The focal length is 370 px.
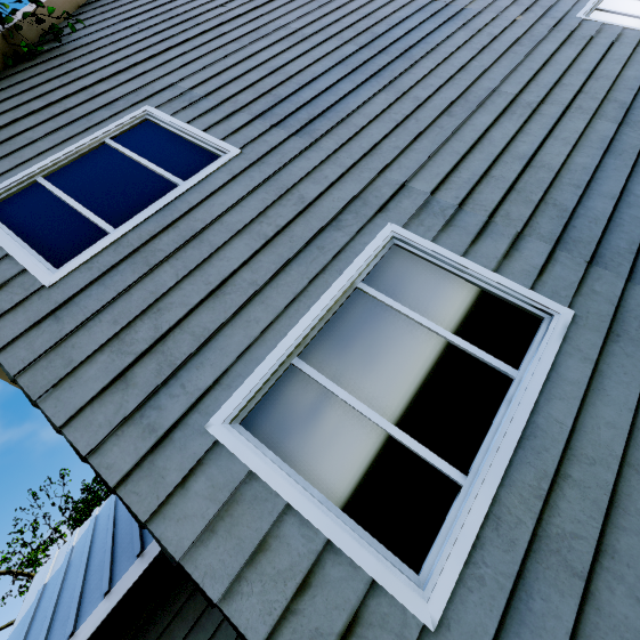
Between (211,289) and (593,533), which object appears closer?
(593,533)

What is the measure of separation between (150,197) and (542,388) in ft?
10.7

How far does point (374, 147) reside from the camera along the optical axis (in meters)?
3.42

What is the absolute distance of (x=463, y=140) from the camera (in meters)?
3.46

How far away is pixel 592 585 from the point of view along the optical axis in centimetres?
172

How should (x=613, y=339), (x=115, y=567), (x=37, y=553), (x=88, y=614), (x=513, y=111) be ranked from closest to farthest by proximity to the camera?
(x=613, y=339) → (x=513, y=111) → (x=88, y=614) → (x=115, y=567) → (x=37, y=553)

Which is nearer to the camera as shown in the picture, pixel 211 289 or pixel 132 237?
pixel 211 289

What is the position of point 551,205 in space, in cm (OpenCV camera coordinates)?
(188, -93, 300)

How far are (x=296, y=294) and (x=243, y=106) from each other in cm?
256

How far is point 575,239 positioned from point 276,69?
3697 millimetres

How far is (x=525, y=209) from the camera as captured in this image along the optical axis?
2970 millimetres

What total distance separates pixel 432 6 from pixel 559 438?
20.2ft

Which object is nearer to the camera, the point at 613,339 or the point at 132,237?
the point at 613,339

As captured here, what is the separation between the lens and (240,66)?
425 centimetres

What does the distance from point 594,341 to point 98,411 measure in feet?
9.92

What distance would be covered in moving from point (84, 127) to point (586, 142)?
4.93 meters

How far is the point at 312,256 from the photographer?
270 cm

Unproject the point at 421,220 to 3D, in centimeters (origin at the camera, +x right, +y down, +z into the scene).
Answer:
(80, -79, 290)

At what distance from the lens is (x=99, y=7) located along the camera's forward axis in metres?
5.25

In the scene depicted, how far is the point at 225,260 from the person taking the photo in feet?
8.75

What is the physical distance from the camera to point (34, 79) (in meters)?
4.08

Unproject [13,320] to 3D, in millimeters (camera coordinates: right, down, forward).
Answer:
(-2066, -2, 2385)

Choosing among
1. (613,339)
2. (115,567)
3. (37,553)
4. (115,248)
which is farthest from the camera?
(37,553)
